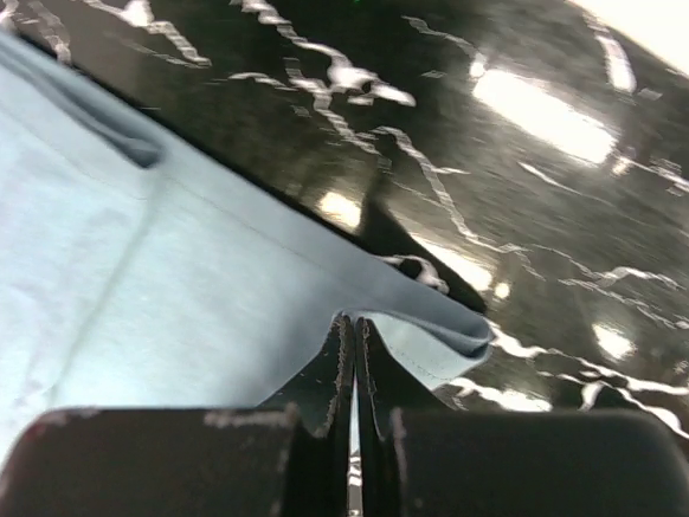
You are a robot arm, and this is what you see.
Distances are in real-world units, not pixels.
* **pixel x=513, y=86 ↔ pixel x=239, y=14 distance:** 9.0 cm
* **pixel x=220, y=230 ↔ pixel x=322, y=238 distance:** 4.3 cm
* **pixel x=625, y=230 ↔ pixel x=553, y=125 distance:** 5.2 cm
